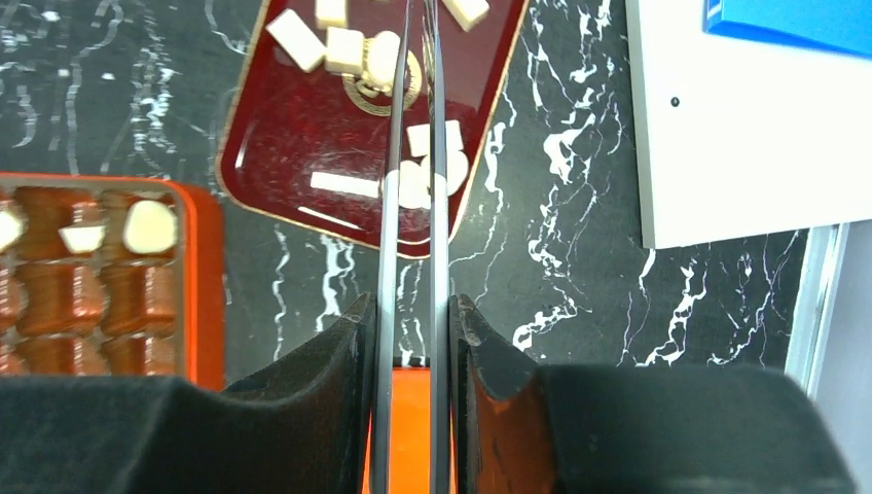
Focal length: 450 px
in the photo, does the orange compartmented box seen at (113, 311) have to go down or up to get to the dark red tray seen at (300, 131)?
up
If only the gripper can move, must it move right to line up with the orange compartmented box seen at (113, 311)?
no
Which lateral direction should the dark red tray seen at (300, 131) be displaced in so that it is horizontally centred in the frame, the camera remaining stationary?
right
